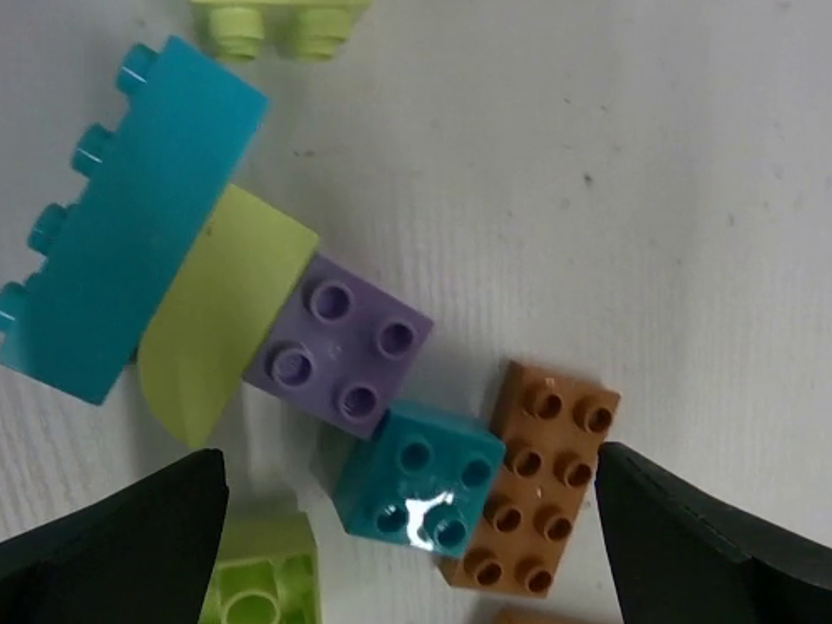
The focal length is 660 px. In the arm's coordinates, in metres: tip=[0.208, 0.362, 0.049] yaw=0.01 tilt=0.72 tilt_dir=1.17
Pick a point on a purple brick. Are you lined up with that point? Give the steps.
Purple brick: at (342, 345)
Where the gripper would land if it went straight down: (408, 459)
Gap right in the image ≈ -0.013 m
Gap up in the image ≈ 0.027 m
Image right, in the arm's axes = (cos(yaw), sin(yaw)) = (cos(0.01), sin(0.01)) = (1.000, 0.010)
Image up, in the arm's axes = (-sin(yaw), cos(yaw)) = (-0.010, 1.000)
Move = gap right * image right + gap up * image up = -0.013 * (1.000, 0.010) + 0.027 * (-0.010, 1.000) = (-0.013, 0.027) m
New position = tip + move = (0.208, 0.362) + (-0.013, 0.027) = (0.195, 0.389) m
Length of the move = sqrt((-0.013)^2 + 0.027^2) = 0.030 m
Lined up (within 0.02 m)? 0.030 >= 0.02, so no
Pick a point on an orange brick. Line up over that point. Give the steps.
Orange brick: at (554, 417)
Where the gripper would land if it went straight down: (408, 459)
Gap right in the image ≈ 0.043 m
Gap up in the image ≈ 0.003 m
Image right, in the arm's axes = (cos(yaw), sin(yaw)) = (cos(0.01), sin(0.01)) = (1.000, 0.010)
Image up, in the arm's axes = (-sin(yaw), cos(yaw)) = (-0.010, 1.000)
Move = gap right * image right + gap up * image up = 0.043 * (1.000, 0.010) + 0.003 * (-0.010, 1.000) = (0.043, 0.003) m
New position = tip + move = (0.208, 0.362) + (0.043, 0.003) = (0.251, 0.365) m
Length of the move = sqrt(0.043^2 + 0.003^2) = 0.043 m
Lined up before moving (within 0.02 m)? 0.043 >= 0.02, so no
